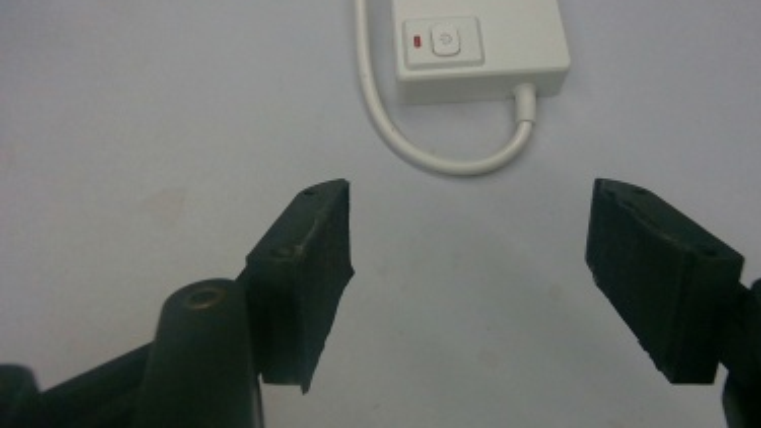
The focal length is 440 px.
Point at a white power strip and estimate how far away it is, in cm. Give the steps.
Location: (479, 35)
Opposite edges: (359, 61), (567, 51)
Apparent span = √((567 − 359)² + (61 − 51)²) = 208 px
Actual span ≈ 10.5 cm
Depth = focal length × actual span ÷ apparent span = 440 × 10.5 ÷ 208 = 22.2 cm
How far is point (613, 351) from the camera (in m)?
0.19
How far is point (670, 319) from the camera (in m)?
0.07
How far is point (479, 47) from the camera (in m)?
0.21
